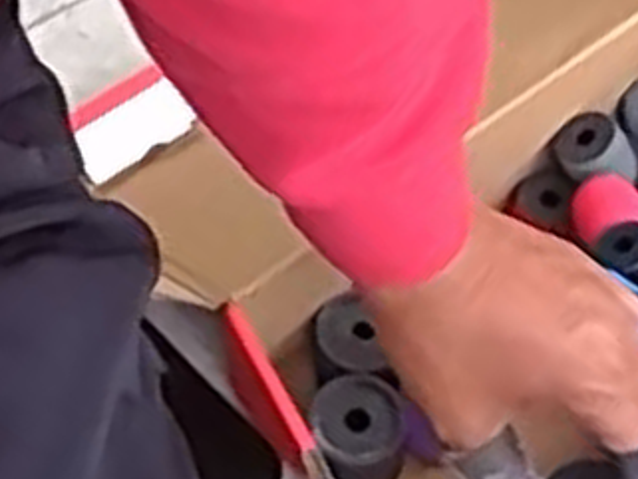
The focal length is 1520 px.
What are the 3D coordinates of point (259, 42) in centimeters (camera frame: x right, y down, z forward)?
(-1.7, -5.5, 42.5)

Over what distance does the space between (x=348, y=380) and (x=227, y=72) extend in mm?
284

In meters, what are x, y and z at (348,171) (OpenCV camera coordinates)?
(0.010, -0.022, 0.503)

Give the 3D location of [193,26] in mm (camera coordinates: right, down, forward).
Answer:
(-36, -61, 437)

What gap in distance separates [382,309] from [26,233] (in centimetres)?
23.5

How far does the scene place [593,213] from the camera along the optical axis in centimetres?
72.6

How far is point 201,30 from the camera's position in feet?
1.426

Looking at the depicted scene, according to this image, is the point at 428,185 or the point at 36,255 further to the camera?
the point at 428,185

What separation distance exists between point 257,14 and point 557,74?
37.3cm

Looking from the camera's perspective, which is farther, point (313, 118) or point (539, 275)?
point (539, 275)

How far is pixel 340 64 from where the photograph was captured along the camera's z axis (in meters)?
0.429

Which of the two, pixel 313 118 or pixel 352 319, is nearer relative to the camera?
pixel 313 118

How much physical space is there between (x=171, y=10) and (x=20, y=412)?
0.146 metres

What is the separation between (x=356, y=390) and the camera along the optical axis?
0.706 metres

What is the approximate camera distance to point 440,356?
0.587 metres

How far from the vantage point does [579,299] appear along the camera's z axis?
23.46 inches

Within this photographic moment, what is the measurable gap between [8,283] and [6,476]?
0.058m

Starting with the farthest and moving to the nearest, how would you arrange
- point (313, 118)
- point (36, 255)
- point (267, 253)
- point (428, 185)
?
point (267, 253) > point (428, 185) > point (313, 118) > point (36, 255)

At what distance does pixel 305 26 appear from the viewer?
405mm

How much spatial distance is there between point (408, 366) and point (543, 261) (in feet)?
0.225

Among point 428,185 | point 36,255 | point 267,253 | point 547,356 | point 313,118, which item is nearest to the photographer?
point 36,255

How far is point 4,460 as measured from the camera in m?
0.322

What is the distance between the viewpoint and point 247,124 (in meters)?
0.489
